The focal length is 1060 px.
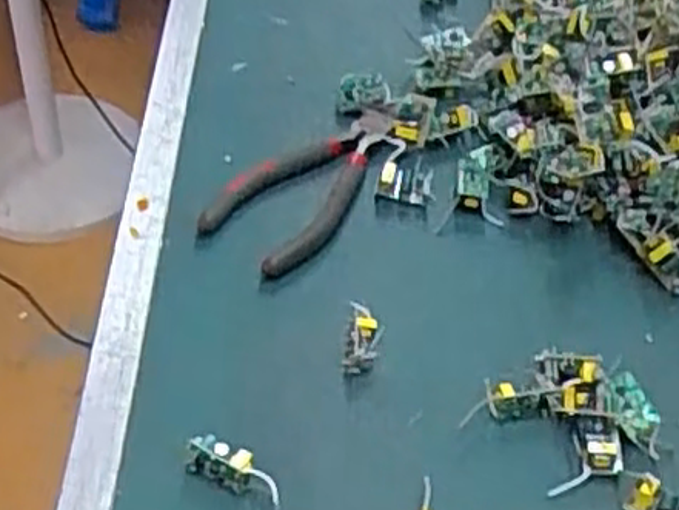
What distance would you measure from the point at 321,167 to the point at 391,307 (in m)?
0.087

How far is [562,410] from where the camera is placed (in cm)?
41.1

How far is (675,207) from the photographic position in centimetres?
46.6

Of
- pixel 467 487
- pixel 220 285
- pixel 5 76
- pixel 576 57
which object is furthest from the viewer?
pixel 5 76

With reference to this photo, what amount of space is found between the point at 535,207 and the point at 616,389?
106 mm

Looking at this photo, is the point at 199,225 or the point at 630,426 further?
the point at 199,225

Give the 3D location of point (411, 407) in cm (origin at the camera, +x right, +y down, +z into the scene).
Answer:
(2.8, 6.0, 41.4)

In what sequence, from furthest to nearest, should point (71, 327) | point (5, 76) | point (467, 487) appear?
point (5, 76) > point (71, 327) > point (467, 487)

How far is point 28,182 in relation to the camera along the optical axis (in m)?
1.464

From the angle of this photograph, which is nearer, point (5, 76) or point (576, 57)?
point (576, 57)

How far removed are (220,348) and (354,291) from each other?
6.2 cm

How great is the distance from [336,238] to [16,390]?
883mm

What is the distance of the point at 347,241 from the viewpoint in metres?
0.470

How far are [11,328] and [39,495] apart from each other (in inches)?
9.42

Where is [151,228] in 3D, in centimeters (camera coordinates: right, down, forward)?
(-8.3, -1.2, 46.9)

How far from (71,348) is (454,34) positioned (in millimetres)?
880

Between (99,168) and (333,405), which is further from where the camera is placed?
(99,168)

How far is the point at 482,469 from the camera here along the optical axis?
40.2cm

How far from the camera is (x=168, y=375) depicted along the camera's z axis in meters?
0.423

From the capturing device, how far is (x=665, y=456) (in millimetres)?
411

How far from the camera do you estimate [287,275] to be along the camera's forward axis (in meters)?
0.448

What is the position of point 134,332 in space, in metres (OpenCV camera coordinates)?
(-0.084, 0.032, 0.432)

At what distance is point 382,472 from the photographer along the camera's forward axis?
393 millimetres
